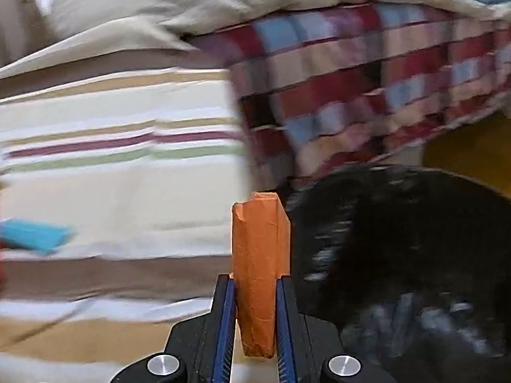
Taking the orange wrapper as the fixed target, in which direction, right or left, must the plaid skirt travel within the frame?
=> Left.
In the wrist camera image, does the orange wrapper need to be moved right or left to be at the black bin located at 438,283?
=> Right.
Toward the plaid skirt: does the orange wrapper go closer to the camera or farther from the camera?
=> Farther.
